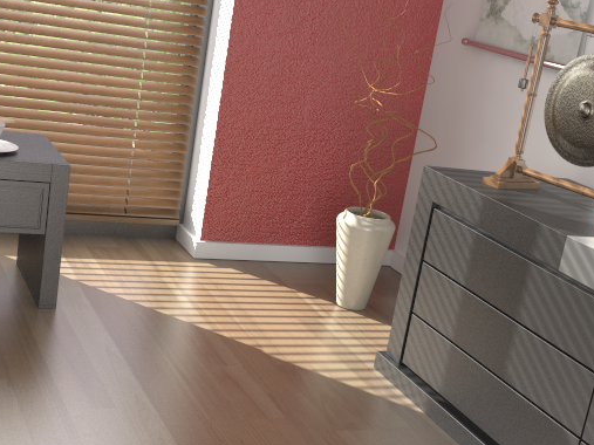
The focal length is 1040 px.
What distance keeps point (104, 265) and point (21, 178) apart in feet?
2.19

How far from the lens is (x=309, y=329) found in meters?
3.20

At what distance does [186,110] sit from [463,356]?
1.61m

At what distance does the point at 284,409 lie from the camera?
2.60 metres

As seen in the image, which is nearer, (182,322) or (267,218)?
(182,322)

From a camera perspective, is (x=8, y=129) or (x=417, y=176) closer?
(x=8, y=129)

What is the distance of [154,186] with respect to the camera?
3.80m

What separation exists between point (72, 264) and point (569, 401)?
1.83 metres

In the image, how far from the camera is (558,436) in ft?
7.35

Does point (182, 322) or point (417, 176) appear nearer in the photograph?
point (182, 322)

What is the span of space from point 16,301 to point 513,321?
1.45 meters

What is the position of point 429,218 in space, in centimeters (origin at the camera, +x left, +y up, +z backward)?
(-36, 1, -279)

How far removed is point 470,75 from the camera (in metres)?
3.65

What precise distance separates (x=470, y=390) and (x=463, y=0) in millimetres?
1681

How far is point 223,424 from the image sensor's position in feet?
8.08

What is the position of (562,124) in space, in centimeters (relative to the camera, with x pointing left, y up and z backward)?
(-67, 25, -260)

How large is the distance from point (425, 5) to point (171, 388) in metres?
1.88

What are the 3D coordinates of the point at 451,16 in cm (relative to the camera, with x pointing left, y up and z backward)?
(-56, 74, -378)

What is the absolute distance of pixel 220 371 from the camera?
277cm

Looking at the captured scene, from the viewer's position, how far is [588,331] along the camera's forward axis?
2172 mm

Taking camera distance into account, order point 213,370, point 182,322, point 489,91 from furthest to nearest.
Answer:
1. point 489,91
2. point 182,322
3. point 213,370

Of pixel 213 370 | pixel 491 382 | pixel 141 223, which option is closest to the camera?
pixel 491 382

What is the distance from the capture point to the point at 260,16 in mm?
3589
